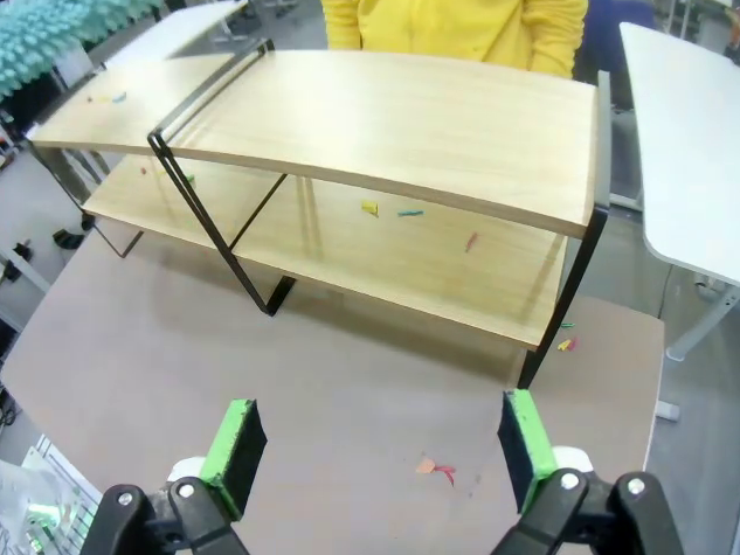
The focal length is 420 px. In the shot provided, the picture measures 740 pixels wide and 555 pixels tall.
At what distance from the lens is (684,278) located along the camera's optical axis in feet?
4.27

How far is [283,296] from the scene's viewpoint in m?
0.68

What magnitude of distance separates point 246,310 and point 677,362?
1386 mm

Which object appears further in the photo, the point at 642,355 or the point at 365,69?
the point at 642,355

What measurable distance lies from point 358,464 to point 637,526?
491 mm

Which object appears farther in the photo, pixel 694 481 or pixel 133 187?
pixel 694 481

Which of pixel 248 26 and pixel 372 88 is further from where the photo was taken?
pixel 248 26

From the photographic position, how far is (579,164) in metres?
0.29

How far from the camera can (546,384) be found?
0.53m

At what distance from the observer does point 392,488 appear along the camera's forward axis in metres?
0.49

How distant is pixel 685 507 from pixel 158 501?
4.841 feet

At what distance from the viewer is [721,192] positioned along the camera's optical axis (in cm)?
66.9

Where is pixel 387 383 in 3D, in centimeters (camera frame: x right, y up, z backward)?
(2.4, -14.7, -57.4)

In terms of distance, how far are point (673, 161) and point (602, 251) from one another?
0.75 metres

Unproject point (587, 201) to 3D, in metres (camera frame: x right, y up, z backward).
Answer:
(0.153, 0.054, -0.268)

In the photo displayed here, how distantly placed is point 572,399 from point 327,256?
37.7cm

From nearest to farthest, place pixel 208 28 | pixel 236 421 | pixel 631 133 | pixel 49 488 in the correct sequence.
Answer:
1. pixel 236 421
2. pixel 49 488
3. pixel 208 28
4. pixel 631 133

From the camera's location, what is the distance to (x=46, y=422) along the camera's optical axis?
603 mm

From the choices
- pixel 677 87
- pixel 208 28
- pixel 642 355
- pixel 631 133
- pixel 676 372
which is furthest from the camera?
pixel 631 133

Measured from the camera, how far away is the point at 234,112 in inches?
15.60

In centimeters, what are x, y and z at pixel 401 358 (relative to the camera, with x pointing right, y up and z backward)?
(4.5, -11.5, -59.3)

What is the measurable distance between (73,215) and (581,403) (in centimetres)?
319.3

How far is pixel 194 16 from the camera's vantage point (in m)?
1.81
